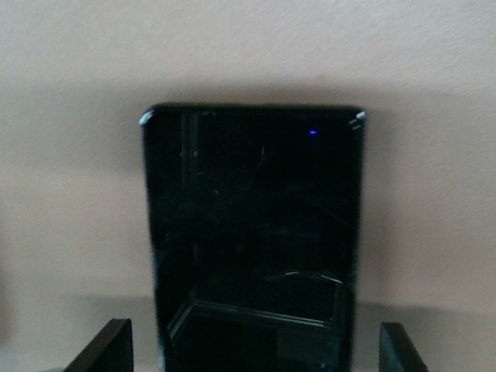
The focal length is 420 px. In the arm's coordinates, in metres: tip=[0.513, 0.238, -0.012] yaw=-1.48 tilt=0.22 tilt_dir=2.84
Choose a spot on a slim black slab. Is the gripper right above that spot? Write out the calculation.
Slim black slab: pixel (253, 258)
Where the gripper would land: (257, 330)
Gap right in the image ~ 0.003 m
Gap up in the image ~ 0.040 m
Image right, in the arm's axes = (cos(yaw), sin(yaw)) = (cos(-1.48), sin(-1.48)) = (0.091, -0.996)
Image up, in the arm's axes = (-sin(yaw), cos(yaw)) = (0.996, 0.091)
Move = gap right * image right + gap up * image up = 0.003 * (0.091, -0.996) + 0.040 * (0.996, 0.091) = (0.040, 0.001) m
Goal = tip + move = (0.513, 0.238) + (0.040, 0.001) = (0.553, 0.239) m
Distance to move = sqrt(0.040**2 + 0.001**2) = 0.040 m
Lined up (within 0.02 m)? 0.040 >= 0.02, so no
